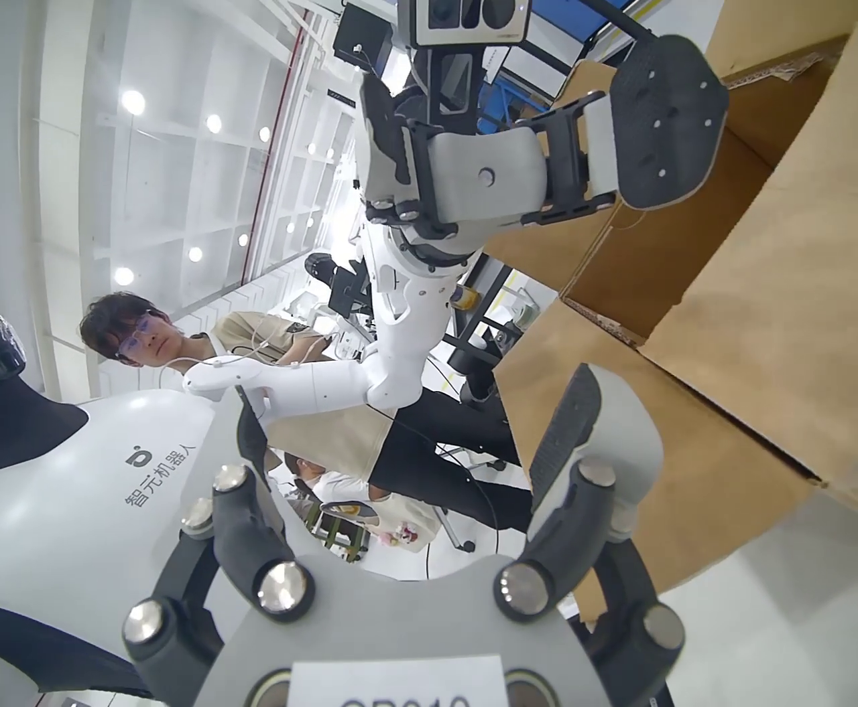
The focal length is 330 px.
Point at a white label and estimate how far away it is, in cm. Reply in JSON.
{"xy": [445, 681], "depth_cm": 4.7}
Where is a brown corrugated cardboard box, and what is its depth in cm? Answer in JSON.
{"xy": [761, 335], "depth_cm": 15.3}
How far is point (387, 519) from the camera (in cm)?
142.4
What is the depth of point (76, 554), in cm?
22.4
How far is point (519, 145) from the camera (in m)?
0.149
